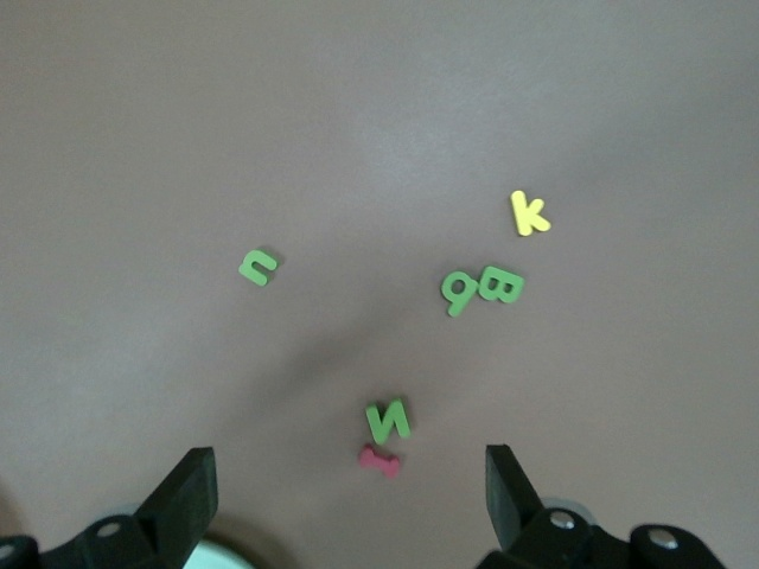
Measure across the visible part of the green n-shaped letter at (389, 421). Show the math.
Actual size ≈ 2.9 cm
Opposite edges: (370, 426), (406, 417)
Size in the image = sqrt((406 - 370)^2 + (426 - 417)^2) = 37 px
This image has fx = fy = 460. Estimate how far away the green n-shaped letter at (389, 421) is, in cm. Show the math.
Depth = focal length * actual size / size in the image = 460 * 2.9 / 37 = 36.1 cm
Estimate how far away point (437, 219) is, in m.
0.345
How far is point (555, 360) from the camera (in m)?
0.359
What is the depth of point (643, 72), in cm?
32.3
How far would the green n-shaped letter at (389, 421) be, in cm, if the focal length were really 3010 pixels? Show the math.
Depth = focal length * actual size / size in the image = 3010 * 2.9 / 37 = 235.9 cm
